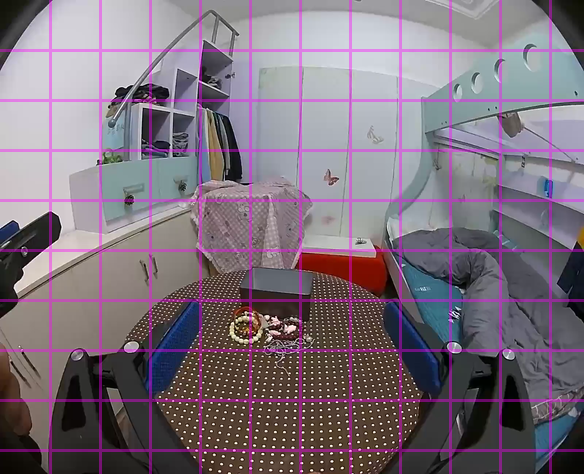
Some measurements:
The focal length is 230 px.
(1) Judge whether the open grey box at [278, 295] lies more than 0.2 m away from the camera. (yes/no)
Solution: yes
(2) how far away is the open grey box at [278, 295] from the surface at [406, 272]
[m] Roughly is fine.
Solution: 1.1 m
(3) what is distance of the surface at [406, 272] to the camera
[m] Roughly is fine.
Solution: 1.2 m
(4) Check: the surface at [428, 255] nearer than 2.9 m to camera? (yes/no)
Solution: yes
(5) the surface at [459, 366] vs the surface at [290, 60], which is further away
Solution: the surface at [290, 60]
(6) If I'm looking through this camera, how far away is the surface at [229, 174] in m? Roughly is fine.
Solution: 1.6 m
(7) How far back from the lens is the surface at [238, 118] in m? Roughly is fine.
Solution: 1.6 m
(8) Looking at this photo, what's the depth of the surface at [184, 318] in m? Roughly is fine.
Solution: 0.1 m
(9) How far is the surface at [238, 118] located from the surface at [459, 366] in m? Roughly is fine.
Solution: 2.0 m
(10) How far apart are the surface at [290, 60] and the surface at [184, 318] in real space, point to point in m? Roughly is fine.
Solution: 2.1 m
